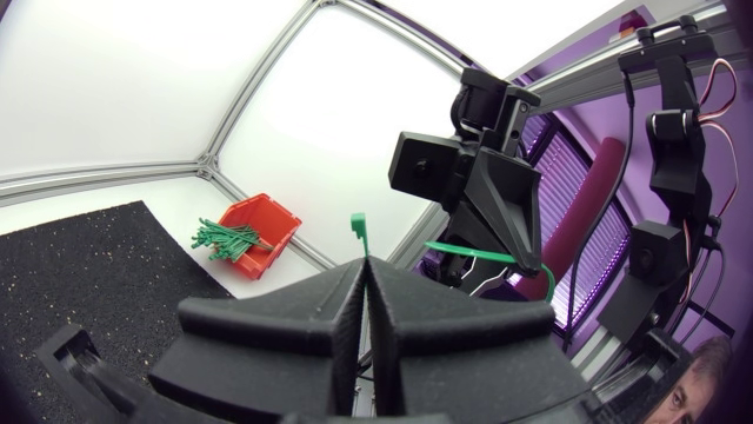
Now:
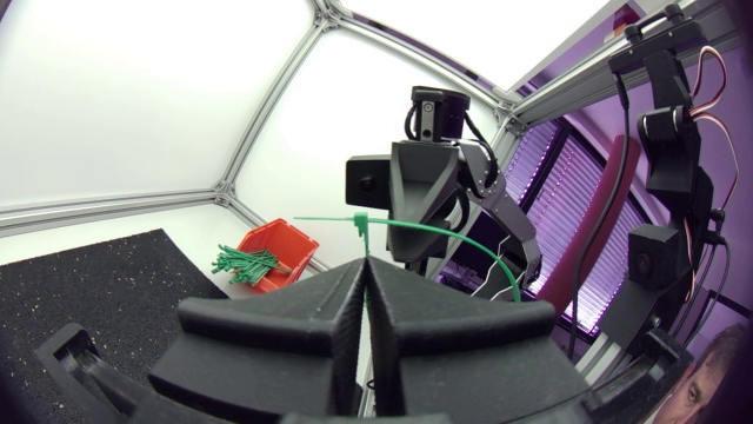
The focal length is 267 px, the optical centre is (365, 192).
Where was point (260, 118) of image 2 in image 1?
[248, 90]
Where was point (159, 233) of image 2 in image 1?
[139, 205]
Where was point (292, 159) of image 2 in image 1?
[278, 134]
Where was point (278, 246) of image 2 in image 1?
[259, 222]
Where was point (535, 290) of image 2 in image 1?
[516, 280]
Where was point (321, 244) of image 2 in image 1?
[304, 222]
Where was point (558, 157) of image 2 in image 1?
[544, 152]
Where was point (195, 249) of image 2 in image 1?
[175, 222]
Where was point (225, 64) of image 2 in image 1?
[217, 32]
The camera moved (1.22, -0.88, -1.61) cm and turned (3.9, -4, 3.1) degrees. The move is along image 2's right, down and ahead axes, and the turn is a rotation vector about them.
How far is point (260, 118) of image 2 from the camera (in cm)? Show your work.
In image 1: (248, 90)
Lens distortion: too large to triangulate
Estimated depth ≈ 83.2 cm
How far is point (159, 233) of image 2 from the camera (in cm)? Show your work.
In image 1: (139, 205)
Lens distortion: too large to triangulate
Estimated depth ≈ 48.4 cm
